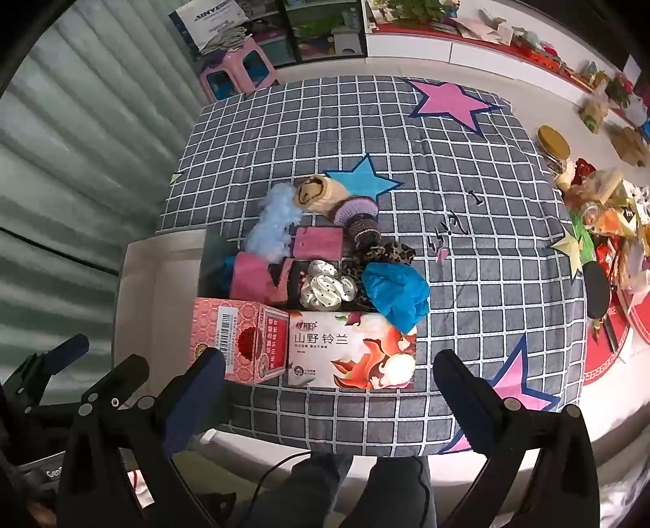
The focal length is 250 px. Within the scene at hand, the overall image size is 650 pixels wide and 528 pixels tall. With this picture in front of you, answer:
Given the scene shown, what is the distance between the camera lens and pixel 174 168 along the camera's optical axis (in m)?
1.015

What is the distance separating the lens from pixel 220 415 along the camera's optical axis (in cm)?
30.5

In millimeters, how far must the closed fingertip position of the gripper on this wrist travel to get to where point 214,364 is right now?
60

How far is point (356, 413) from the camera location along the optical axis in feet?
1.006

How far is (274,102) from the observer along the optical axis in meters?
0.477

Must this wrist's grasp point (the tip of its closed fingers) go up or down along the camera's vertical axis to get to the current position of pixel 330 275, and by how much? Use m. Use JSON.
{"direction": "up", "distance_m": 0.038}

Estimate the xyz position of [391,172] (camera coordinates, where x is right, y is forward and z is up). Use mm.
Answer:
(108, 393, 179)

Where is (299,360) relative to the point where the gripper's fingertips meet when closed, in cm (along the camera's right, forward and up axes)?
(-3.5, 15.4, -6.3)

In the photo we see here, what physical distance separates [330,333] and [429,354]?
0.150 m

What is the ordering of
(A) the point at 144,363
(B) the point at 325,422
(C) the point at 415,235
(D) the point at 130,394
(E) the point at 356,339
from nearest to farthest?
(D) the point at 130,394, (A) the point at 144,363, (E) the point at 356,339, (B) the point at 325,422, (C) the point at 415,235

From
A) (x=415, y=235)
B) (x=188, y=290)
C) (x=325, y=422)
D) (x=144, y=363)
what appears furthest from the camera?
(x=188, y=290)

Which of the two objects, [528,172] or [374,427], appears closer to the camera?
[374,427]

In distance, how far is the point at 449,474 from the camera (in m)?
0.651

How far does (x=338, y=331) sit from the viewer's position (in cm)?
28.3

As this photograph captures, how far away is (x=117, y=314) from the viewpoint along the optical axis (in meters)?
0.310

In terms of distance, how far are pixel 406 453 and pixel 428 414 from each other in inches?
2.62

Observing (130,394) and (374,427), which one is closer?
(130,394)

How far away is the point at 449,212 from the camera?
0.360 m

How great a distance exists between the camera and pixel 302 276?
1.109 ft

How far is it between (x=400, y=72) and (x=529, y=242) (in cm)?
157.5

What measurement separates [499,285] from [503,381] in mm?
149

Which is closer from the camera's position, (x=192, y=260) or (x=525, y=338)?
(x=525, y=338)

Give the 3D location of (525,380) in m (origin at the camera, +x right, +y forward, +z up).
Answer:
(0.309, 0.274, -0.162)

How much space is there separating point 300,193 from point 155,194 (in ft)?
3.237

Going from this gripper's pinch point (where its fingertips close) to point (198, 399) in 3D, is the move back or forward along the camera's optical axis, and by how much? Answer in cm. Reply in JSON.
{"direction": "back", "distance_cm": 4.8}

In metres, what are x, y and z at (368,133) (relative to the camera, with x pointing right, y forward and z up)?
(0.077, 0.416, 0.272)

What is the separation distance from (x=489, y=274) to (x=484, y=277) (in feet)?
0.035
